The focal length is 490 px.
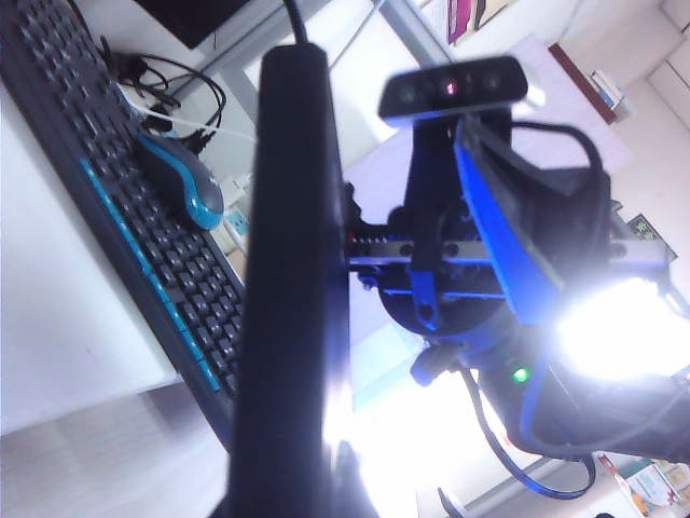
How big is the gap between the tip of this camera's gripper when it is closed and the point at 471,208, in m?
0.09

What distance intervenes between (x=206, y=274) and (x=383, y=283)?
0.21 metres

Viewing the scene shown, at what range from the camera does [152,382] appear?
295 mm

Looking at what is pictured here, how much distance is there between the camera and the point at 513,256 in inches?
6.32

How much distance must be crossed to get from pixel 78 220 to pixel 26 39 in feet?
0.50

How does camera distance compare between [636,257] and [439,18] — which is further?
[439,18]

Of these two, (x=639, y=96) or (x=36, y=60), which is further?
(x=639, y=96)

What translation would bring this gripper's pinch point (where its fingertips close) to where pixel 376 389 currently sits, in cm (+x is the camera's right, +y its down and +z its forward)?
(4.0, 14.0, 58.0)

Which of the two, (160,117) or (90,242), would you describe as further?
(160,117)

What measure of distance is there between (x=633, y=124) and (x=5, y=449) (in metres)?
2.70

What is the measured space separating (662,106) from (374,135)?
7.220ft

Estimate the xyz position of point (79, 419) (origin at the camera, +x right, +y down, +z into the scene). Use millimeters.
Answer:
(-171, 99, 305)

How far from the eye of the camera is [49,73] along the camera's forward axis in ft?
1.18

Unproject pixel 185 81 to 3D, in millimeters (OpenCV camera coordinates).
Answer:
(-257, -273, 751)

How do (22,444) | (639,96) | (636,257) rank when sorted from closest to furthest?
(636,257)
(22,444)
(639,96)

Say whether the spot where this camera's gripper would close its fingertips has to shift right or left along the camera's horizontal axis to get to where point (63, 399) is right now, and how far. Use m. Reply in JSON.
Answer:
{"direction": "left", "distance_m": 0.126}

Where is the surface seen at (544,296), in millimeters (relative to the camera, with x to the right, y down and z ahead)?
(66, 12, 169)

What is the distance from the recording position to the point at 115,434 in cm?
32.3

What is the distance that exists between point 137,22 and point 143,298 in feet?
1.62

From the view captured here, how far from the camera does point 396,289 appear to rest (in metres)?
0.23

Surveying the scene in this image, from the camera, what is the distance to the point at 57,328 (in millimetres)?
253

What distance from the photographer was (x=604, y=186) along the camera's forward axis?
18.3cm

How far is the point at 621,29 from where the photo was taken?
228.0cm

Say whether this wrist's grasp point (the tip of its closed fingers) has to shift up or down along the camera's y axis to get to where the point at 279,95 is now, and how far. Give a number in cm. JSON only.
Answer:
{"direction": "up", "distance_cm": 7.1}

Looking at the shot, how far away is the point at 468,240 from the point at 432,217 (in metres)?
0.02

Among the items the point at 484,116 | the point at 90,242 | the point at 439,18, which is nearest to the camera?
the point at 484,116

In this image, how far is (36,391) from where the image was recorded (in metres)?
0.22
